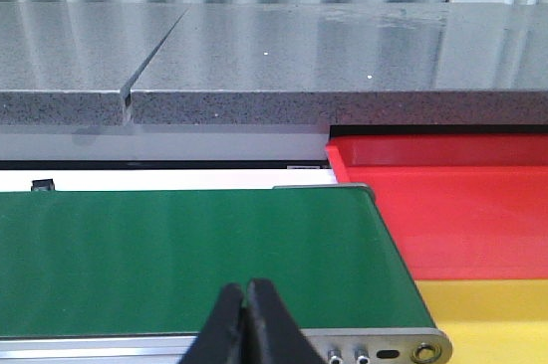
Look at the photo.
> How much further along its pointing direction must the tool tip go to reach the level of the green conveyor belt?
166 mm.
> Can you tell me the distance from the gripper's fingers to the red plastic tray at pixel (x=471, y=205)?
433 mm.
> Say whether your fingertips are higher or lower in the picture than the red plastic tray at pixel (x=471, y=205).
Lower.
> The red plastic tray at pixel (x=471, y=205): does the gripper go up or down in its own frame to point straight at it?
Down.
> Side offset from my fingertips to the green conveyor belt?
126 mm left.
